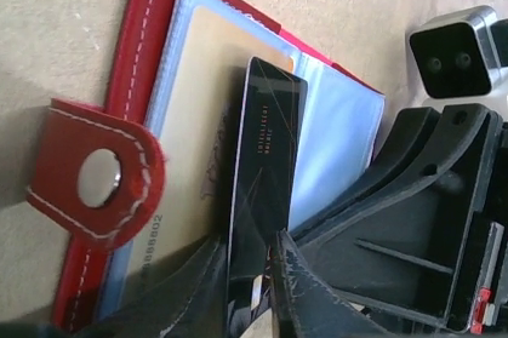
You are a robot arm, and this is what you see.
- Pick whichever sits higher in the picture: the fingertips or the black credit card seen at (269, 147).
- The black credit card seen at (269, 147)
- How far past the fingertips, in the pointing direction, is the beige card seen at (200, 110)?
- 1.8 cm
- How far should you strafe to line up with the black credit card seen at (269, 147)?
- Right 0.7 cm
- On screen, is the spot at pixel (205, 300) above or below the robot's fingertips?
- Below
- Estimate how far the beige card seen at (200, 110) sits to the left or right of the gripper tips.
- Left 1.2 cm
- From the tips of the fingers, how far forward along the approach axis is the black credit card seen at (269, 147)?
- 2.5 cm
